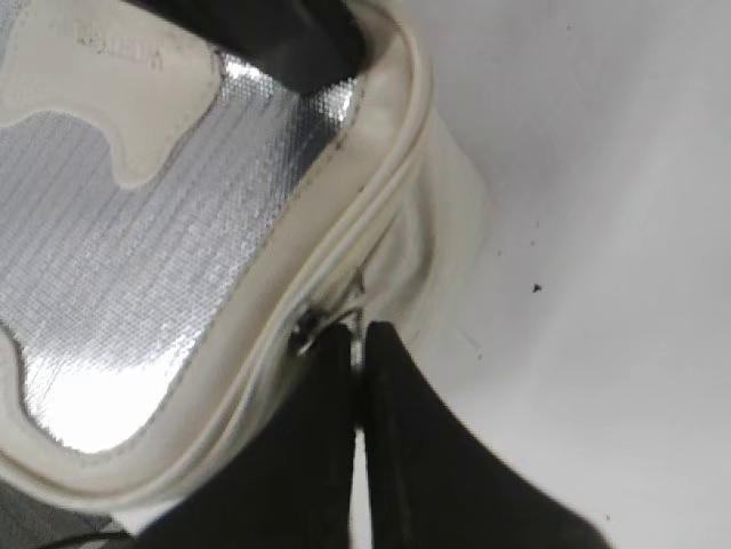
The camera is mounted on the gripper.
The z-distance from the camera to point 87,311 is 13 centimetres.
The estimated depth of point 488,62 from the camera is 25 centimetres.
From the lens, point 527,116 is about 24 centimetres away.
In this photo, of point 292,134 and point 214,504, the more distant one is point 292,134.
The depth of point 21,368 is 13 centimetres.
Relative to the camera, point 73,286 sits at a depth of 13 centimetres.
